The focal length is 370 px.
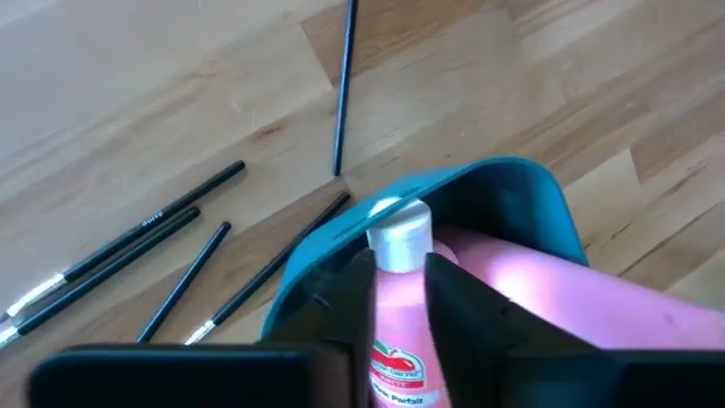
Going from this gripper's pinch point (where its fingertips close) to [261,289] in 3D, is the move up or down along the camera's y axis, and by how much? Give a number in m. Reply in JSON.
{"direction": "down", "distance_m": 0.029}

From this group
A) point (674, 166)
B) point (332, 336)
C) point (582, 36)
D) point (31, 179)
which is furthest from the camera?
point (674, 166)

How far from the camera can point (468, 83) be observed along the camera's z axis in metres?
0.223

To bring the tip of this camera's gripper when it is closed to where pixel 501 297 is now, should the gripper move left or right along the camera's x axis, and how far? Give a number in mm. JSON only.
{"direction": "right", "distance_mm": 17}

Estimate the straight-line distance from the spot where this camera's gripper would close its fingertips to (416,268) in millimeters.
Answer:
22

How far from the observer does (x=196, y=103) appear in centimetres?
18.6

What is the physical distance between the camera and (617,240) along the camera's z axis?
0.914 ft

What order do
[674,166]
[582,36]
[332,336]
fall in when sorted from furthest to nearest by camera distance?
[674,166], [582,36], [332,336]

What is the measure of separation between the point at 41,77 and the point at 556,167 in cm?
29.5

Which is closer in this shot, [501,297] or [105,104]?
[501,297]

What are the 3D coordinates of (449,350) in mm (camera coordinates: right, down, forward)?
(18, 31, 79)

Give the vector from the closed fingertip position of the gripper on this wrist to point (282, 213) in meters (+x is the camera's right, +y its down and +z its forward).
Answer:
(-0.057, -0.015, 0.099)

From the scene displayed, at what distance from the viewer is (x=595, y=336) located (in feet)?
0.332

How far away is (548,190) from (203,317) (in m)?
0.193

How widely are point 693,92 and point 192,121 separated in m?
0.346

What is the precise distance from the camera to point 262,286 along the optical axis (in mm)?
214

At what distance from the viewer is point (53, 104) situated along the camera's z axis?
0.171 metres

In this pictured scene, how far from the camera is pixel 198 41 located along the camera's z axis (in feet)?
0.594

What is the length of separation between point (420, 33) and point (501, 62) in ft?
0.183

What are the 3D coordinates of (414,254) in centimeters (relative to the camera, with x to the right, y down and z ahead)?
(1.7, 1.7, 12.8)

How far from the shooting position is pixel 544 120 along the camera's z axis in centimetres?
24.2

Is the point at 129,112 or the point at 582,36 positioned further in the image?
the point at 582,36

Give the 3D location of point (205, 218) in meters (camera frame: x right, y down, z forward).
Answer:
(-0.086, 0.006, 0.198)

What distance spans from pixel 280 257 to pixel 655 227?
0.288 metres

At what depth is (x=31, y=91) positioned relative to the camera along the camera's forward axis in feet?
0.549

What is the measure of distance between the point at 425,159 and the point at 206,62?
13.1 cm
